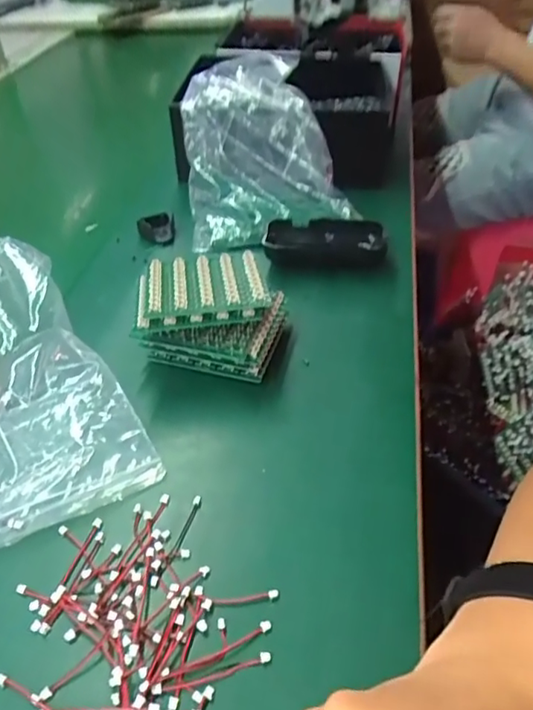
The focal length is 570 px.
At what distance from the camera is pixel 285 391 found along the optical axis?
41.0 centimetres

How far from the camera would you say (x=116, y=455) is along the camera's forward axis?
0.37m

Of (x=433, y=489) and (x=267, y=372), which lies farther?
(x=433, y=489)

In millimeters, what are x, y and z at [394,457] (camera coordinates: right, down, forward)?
(84, 67, 374)

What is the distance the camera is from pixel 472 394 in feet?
2.87

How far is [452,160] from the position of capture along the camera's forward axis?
1.10 metres

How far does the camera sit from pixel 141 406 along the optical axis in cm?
40.7

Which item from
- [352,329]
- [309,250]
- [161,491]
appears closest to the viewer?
[161,491]

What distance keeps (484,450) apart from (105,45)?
4.669 ft

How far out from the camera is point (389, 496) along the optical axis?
35.2cm

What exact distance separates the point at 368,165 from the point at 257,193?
1.002 ft

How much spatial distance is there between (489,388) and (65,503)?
2.254ft

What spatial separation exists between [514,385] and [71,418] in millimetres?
683

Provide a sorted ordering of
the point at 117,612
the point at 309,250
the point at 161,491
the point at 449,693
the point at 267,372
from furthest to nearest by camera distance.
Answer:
the point at 309,250 > the point at 267,372 > the point at 161,491 > the point at 117,612 > the point at 449,693

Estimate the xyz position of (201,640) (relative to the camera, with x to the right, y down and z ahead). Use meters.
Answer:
(-0.033, 0.144, 0.287)

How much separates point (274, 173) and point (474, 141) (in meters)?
0.70

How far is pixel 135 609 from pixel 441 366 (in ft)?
2.32

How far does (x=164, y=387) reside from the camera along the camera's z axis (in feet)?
1.39

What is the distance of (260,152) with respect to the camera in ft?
1.94

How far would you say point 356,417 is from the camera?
401mm

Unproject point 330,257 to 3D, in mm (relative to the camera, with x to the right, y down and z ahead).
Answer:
(61, -92, 537)

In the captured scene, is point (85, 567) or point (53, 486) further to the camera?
point (53, 486)

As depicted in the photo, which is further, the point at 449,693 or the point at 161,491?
the point at 161,491
